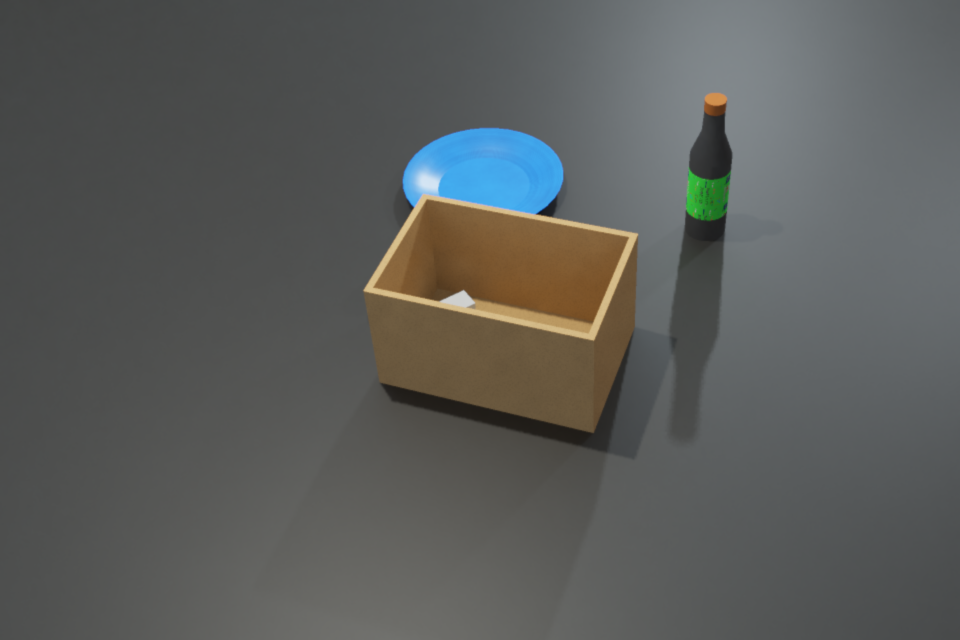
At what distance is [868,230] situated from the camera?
1834 millimetres

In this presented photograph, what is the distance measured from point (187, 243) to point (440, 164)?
1.367ft

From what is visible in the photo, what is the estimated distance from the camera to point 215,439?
162.5 cm

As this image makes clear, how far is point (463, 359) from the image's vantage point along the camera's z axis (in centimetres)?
158.3

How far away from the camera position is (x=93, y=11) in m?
2.424

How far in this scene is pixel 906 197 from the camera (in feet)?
6.174

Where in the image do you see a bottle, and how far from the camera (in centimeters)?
(709, 174), 175.3 centimeters

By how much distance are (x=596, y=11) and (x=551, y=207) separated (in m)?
0.571

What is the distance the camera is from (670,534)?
1475 millimetres

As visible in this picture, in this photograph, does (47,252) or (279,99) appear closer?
(47,252)

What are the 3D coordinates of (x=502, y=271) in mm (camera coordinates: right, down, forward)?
(31, -67, 1727)

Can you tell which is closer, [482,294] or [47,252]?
[482,294]

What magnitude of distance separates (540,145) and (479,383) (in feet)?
1.770

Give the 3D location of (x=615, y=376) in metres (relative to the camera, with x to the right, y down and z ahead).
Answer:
(0.181, 0.075, 1.660)

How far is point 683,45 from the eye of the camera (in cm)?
221.2

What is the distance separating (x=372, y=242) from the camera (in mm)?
1884

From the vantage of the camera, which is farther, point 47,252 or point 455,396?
point 47,252

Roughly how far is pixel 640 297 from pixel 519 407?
10.84 inches
